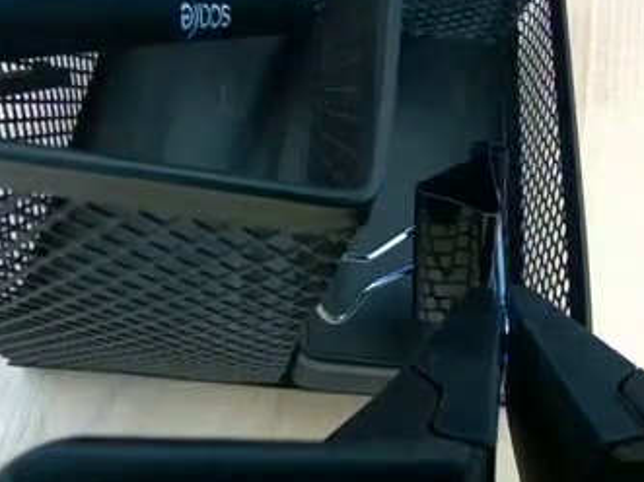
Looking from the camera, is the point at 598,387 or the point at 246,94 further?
the point at 246,94

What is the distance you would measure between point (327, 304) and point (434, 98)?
69 mm

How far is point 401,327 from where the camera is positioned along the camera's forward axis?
0.15m

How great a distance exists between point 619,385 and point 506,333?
2.1 centimetres

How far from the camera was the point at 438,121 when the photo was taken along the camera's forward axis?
0.17 meters

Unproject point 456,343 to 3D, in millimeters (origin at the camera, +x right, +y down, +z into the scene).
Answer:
(17, 13, 80)

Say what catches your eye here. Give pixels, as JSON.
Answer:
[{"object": "small black binder clip", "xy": [454, 241]}, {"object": "black pen", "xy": [32, 10]}, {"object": "black mesh organizer", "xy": [203, 193]}]

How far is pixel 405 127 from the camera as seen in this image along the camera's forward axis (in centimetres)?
17.2

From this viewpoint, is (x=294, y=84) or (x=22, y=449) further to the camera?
(x=294, y=84)

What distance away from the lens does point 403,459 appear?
0.04 m

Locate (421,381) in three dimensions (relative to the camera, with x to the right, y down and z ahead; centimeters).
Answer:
(1.1, 1.6, 7.1)

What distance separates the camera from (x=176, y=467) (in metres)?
0.04

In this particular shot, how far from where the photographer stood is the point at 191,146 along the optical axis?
0.16 m

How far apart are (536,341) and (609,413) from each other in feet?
0.06

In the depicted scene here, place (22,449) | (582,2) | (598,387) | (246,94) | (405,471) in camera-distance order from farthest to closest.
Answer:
(582,2) → (246,94) → (22,449) → (598,387) → (405,471)

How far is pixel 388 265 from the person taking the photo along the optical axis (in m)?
0.16

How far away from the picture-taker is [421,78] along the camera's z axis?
0.18 metres

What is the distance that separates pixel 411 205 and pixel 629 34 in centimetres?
11.2
